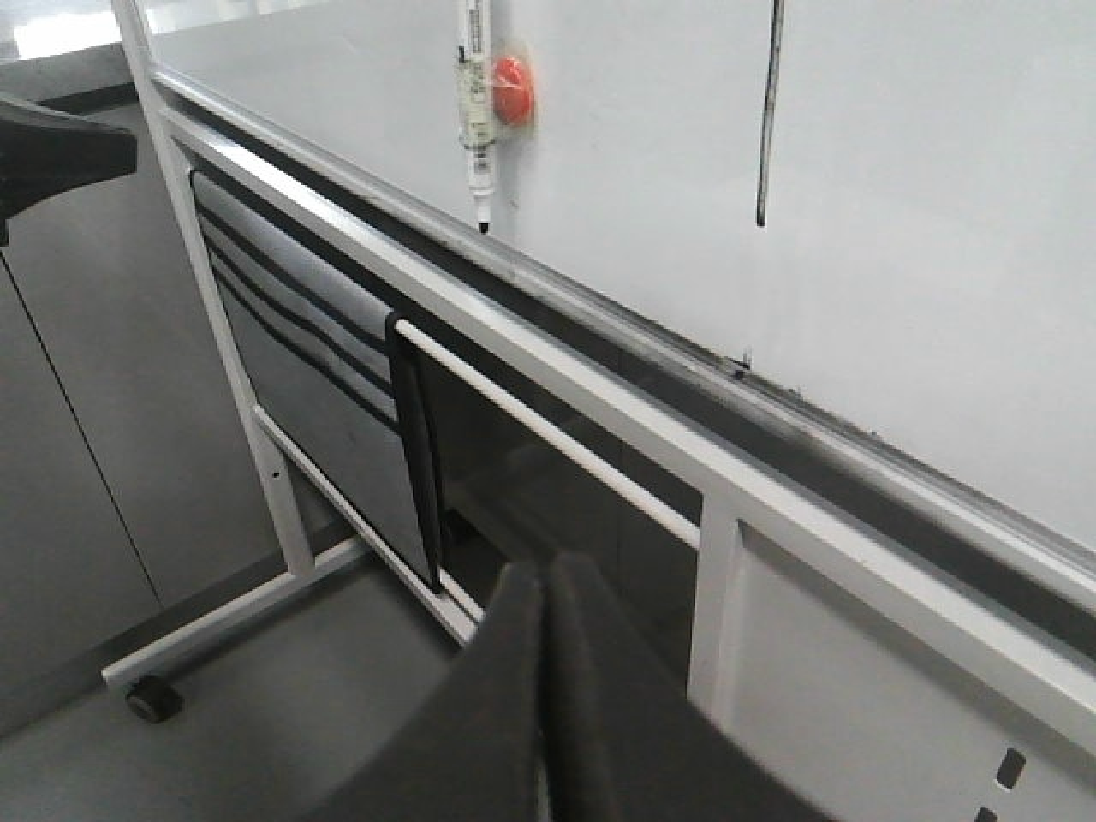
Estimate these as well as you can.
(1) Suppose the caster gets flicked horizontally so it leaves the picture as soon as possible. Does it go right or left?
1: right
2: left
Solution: 2
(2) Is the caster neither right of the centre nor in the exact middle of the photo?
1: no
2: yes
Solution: 2
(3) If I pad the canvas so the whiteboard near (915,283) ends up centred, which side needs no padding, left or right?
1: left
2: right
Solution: 1
